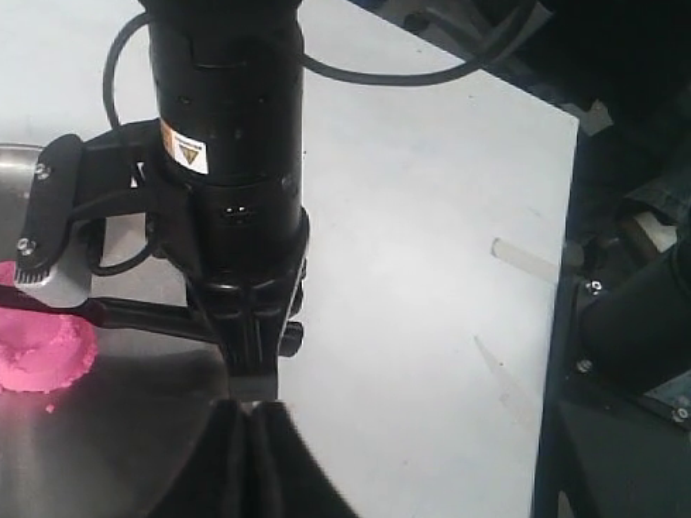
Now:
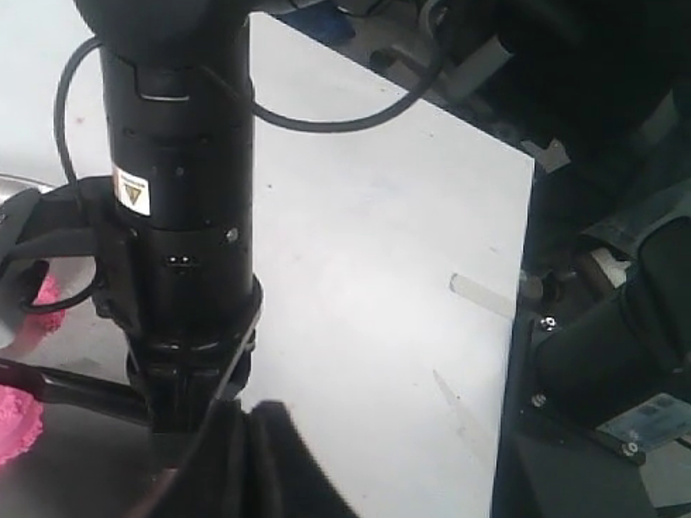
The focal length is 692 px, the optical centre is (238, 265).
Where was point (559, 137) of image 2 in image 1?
[601, 99]
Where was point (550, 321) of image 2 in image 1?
[596, 284]
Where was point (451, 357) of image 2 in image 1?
[493, 324]
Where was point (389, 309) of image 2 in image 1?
[429, 276]
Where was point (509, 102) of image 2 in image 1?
[550, 63]
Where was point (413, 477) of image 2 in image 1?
[455, 444]
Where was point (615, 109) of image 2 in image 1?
[661, 67]
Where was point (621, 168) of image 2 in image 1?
[667, 129]
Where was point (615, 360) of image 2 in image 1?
[665, 324]
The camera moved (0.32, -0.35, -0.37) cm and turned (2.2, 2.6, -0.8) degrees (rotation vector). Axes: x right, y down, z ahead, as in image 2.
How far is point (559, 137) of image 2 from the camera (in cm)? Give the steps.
In image 1: (601, 99)
Lens distortion: small
Without the rotation = (601, 99) rotated by (-2.2, -2.6, 0.8) degrees = (561, 135)
Parallax in x = 561 - 559 = 2 px, too small to triangulate
Depth ≈ 142.1 cm
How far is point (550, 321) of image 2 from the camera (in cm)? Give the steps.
In image 1: (596, 284)
Lens distortion: small
Without the rotation = (596, 284) rotated by (-2.2, -2.6, 0.8) degrees = (557, 315)
Parallax in x = 557 - 550 = 7 px, too small to triangulate
Depth ≈ 52.6 cm
